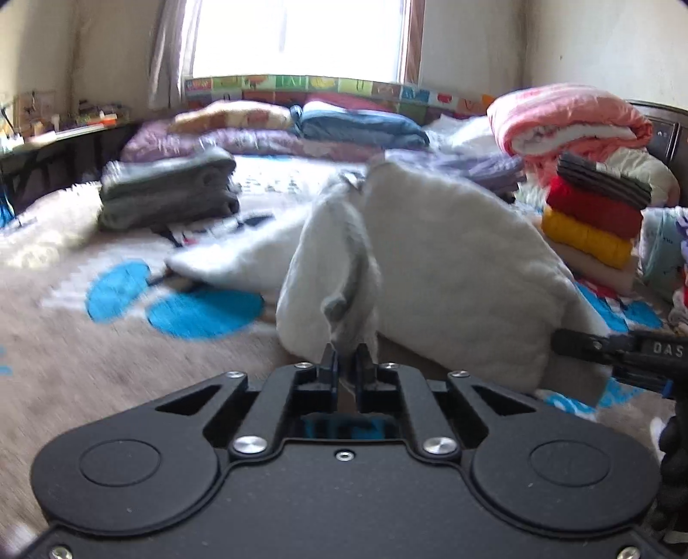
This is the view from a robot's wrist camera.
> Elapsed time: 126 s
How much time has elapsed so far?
So far, 126 seconds have elapsed.
> Work out how far point (328,25) is from the camera's viewpoint. In inches, please.
55.6 inches
> how far between the bed cover at (129,365) and point (467,352)
In inches, please.
9.7 inches
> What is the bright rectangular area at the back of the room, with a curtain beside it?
A window
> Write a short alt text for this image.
A black robotic gripper holds up a fuzzy white cloth over a bed covered with folded fabrics.
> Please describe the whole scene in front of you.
Your black gripper is pinching a fuzzy white piece of fabric above a bed with a brown cover marked with blue shapes. Folded textiles are stacked around the bed, including a grey pile on the left and a pile with red and yellow pieces on the right. A bright window lights the room from behind, and part of another gripper reaches in from the right.
> Depth estimate for the light grey fleece garment at (452,258), please. In inches, please.
7.9 inches
